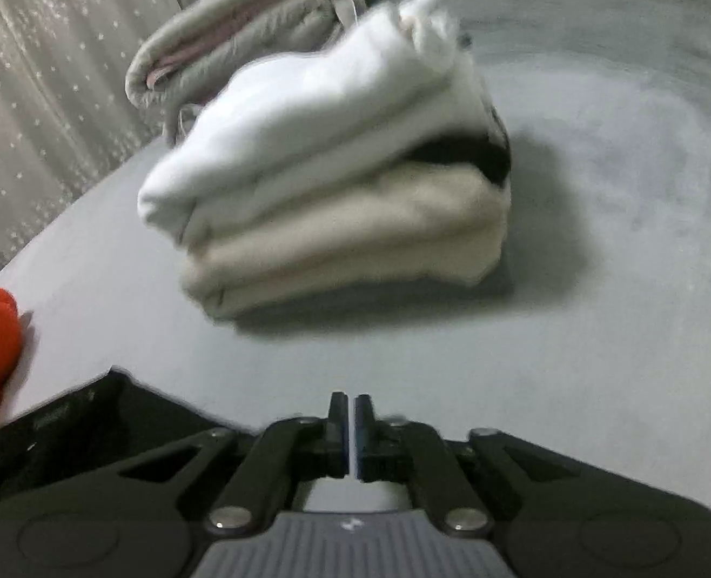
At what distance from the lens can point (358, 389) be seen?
7.44 inches

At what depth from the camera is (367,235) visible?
158 millimetres

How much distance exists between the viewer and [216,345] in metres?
0.26

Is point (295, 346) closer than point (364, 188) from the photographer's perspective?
No

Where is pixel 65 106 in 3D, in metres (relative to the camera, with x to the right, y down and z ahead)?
(-1.541, -1.000, 1.568)

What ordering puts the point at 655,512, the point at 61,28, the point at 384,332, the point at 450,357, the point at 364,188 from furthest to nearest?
the point at 61,28
the point at 384,332
the point at 450,357
the point at 364,188
the point at 655,512

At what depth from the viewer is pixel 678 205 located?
0.17 metres

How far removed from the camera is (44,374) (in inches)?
13.38

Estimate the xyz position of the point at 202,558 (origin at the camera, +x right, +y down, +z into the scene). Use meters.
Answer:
(-0.023, 0.040, 0.047)

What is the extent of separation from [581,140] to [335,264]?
0.21 meters

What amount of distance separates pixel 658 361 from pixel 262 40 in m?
0.81

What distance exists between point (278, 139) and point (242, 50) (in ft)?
2.29

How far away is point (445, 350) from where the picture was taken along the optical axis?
0.18 meters

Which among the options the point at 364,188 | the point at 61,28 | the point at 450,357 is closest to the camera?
the point at 364,188

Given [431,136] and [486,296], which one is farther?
[486,296]

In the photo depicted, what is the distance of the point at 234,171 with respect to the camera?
0.16 metres

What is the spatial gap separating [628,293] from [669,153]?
0.437 ft

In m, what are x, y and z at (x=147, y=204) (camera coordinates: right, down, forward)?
(-0.103, -0.043, 0.177)

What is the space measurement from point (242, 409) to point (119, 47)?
2242 millimetres

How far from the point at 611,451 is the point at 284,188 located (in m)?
0.17

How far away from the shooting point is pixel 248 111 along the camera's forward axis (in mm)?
147

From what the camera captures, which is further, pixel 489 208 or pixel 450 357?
pixel 450 357

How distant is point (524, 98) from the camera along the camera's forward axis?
318 millimetres
